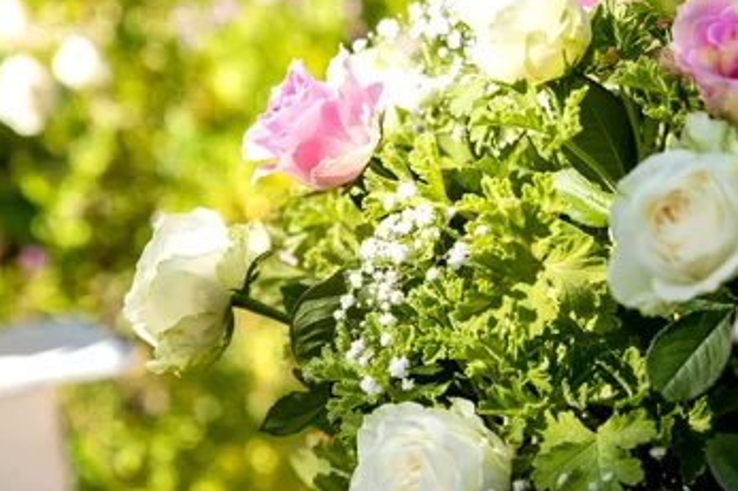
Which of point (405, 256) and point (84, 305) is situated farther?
point (84, 305)

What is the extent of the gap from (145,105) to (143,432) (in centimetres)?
78

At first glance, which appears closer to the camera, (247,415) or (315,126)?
(315,126)

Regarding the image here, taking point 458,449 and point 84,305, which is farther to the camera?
point 84,305

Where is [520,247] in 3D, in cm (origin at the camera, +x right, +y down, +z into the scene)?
(9, 0, 79)

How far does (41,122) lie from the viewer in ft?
7.39

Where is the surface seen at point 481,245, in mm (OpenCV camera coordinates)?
(66, 0, 794)

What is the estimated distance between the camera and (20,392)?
7.52ft

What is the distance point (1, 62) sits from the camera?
231cm

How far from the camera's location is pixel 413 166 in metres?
0.85

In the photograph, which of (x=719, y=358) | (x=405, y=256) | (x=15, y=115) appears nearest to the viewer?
(x=719, y=358)

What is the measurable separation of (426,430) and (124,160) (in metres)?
2.64

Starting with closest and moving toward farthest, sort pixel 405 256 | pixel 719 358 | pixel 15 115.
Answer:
1. pixel 719 358
2. pixel 405 256
3. pixel 15 115

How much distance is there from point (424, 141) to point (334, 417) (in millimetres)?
183

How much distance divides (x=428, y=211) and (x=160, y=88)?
257cm

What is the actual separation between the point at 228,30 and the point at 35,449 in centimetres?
118

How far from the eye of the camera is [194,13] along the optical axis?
10.8 feet

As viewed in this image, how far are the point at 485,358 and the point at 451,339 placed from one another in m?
0.02

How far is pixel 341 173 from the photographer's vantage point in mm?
877

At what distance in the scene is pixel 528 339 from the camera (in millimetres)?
773

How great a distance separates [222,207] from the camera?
3062mm

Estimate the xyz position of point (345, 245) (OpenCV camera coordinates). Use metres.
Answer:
(-0.02, 0.00, 0.95)

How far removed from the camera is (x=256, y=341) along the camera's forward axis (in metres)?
3.07
